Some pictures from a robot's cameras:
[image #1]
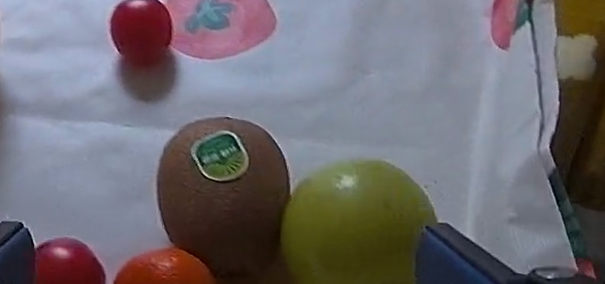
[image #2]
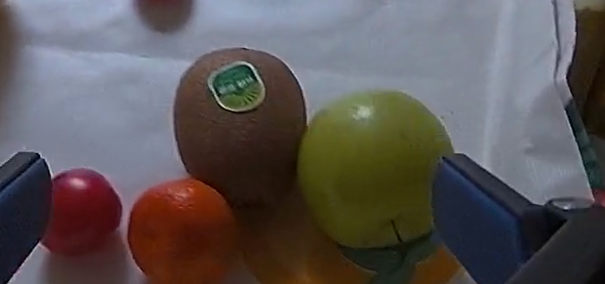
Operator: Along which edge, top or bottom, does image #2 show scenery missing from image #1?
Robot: bottom
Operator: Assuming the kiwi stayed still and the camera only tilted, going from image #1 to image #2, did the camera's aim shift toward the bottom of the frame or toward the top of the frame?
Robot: toward the bottom of the frame
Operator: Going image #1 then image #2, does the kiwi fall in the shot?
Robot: no
